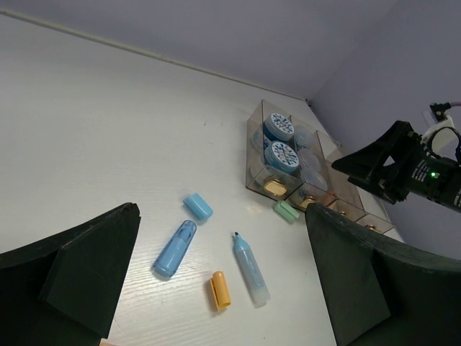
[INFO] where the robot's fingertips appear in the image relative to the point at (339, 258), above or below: above
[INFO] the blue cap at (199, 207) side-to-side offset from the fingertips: left: 4.1 centimetres
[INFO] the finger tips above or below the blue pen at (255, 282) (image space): above
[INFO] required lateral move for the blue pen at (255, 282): right
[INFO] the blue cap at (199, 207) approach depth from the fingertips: 13.7 centimetres
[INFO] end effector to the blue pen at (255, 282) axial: 4.5 centimetres
